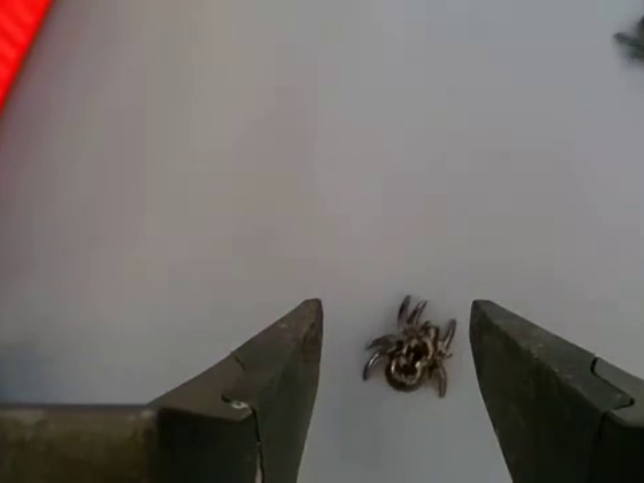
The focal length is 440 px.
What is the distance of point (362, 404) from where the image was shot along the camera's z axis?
0.132 meters

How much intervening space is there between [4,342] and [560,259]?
0.596 feet

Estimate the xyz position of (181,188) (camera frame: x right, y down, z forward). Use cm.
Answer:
(-4.7, -1.8, 14.9)

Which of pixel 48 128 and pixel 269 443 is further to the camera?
pixel 48 128

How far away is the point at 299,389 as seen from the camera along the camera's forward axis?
8.2 centimetres

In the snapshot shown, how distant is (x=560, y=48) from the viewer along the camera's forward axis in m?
0.146

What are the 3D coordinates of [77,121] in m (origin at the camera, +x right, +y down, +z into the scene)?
(-0.086, -0.042, 0.157)

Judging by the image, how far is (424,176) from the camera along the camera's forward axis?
5.61 inches

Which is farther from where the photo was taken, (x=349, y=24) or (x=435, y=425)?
(x=349, y=24)

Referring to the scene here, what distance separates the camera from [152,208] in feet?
0.489

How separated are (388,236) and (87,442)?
112 mm

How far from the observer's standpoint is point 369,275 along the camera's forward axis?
13.8 cm

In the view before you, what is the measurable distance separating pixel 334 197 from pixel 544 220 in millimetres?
68

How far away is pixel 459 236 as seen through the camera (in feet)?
0.452

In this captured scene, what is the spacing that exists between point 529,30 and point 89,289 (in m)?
0.174

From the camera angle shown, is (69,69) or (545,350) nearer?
(545,350)

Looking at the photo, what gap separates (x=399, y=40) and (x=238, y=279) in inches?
3.92

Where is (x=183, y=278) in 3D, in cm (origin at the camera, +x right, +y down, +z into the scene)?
(-4.5, 1.2, 14.4)

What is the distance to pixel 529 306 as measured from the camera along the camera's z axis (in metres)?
0.132

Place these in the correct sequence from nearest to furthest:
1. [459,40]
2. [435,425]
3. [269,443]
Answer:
1. [269,443]
2. [435,425]
3. [459,40]

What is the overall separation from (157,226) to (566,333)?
0.136 m

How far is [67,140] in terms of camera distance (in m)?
0.156

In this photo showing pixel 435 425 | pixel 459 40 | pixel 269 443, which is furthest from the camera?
pixel 459 40
